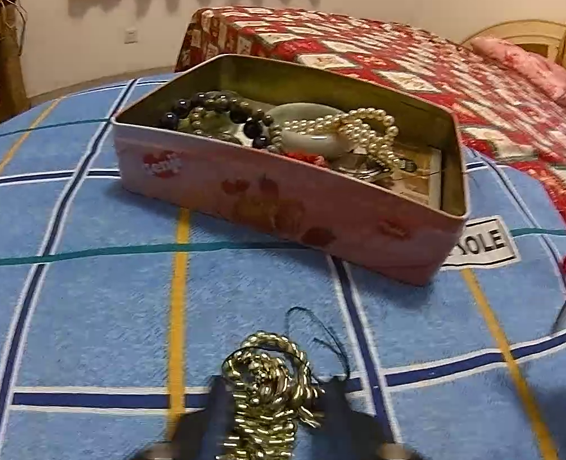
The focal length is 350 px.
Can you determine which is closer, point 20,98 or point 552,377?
point 552,377

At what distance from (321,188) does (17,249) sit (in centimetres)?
16.7

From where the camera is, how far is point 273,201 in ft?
0.56

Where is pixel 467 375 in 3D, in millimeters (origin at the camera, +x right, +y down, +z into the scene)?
(85, 62, 131)

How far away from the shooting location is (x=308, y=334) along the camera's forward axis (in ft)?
0.46

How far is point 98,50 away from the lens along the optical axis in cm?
164.6

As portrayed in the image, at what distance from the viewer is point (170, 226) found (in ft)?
0.58

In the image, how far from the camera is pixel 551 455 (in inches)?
3.73

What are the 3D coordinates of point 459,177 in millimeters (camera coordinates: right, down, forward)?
(99, -33, 177)

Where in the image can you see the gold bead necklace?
(271, 433)

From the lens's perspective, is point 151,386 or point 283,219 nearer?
point 151,386

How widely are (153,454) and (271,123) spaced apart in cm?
20.0

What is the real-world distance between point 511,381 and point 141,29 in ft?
7.33

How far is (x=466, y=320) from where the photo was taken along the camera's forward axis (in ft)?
0.51

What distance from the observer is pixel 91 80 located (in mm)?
1750

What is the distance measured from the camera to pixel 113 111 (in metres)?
0.27

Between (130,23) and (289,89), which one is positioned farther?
(130,23)

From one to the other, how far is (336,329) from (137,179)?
0.458ft
